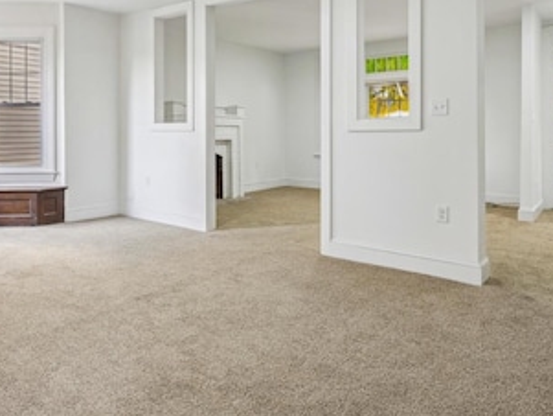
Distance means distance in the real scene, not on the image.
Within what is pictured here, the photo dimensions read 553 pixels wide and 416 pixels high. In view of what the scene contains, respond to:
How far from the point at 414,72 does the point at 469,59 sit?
386 millimetres

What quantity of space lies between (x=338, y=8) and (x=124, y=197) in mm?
3519

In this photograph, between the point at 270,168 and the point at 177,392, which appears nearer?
the point at 177,392

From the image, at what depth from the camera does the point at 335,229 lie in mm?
4403

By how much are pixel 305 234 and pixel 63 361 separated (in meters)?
3.29

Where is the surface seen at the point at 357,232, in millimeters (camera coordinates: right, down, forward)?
(622, 175, 4302)

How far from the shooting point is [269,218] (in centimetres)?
624

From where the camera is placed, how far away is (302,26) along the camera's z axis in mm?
6956

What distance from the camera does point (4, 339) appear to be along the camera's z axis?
8.15 ft

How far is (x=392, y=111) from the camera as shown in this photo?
8584 mm

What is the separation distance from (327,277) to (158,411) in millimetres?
2040

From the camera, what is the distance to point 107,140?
588 centimetres

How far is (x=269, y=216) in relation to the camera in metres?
6.37

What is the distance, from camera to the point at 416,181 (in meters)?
3.97

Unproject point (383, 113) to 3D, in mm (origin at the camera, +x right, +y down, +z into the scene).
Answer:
(1738, -1638, 8668)

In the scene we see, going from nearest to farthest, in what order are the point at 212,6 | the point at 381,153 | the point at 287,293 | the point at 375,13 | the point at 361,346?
the point at 361,346 < the point at 287,293 < the point at 381,153 < the point at 212,6 < the point at 375,13

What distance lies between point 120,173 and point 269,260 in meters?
2.78

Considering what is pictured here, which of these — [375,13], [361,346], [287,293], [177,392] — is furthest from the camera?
[375,13]

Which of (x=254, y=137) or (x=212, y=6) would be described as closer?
(x=212, y=6)

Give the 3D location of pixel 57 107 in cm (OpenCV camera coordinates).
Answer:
(-255, -116, 539)

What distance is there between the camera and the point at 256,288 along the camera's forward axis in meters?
3.51

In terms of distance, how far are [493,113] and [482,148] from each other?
166 inches

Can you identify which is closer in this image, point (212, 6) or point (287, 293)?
point (287, 293)
